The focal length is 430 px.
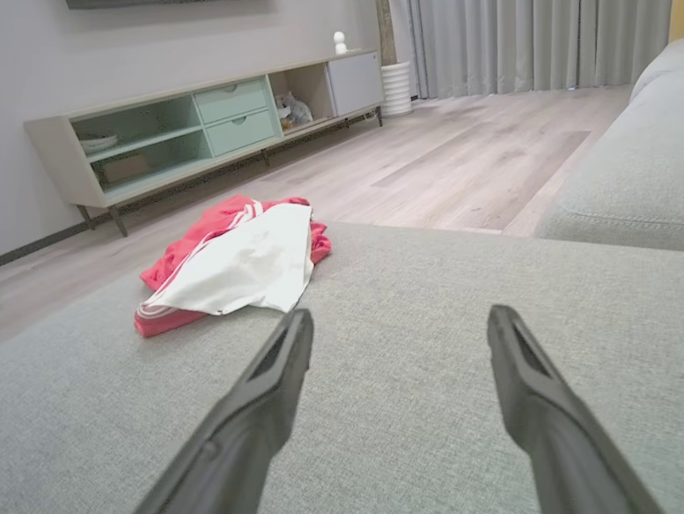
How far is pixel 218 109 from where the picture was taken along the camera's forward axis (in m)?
2.19

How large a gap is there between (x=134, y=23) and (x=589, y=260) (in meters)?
2.47

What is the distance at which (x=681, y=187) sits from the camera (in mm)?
466

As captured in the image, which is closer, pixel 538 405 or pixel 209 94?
pixel 538 405

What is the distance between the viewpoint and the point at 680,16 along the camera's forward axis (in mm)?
2068

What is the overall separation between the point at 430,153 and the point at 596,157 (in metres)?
1.65

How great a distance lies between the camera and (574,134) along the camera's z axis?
2021 mm

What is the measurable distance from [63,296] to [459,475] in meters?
1.66

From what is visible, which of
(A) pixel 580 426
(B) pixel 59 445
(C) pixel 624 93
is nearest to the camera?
(A) pixel 580 426

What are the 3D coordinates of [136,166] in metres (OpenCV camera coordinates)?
(-0.976, -0.429, 2.225)

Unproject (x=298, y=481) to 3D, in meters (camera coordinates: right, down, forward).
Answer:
(-0.021, 0.107, 0.204)

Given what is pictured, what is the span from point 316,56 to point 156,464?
3167 millimetres

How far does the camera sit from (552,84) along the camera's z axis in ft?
10.71

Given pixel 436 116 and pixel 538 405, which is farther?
pixel 436 116

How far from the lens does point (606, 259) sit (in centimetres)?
32.2

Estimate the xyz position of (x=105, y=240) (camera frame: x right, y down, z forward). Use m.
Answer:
(-1.003, -0.067, 1.979)

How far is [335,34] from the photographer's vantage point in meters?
3.00

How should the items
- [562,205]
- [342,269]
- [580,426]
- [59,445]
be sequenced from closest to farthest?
1. [580,426]
2. [59,445]
3. [342,269]
4. [562,205]

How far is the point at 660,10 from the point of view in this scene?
266.9 centimetres

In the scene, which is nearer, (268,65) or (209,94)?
(209,94)

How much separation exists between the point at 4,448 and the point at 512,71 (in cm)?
384.5

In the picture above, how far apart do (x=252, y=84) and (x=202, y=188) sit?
1.964ft

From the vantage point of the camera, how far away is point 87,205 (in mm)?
2133
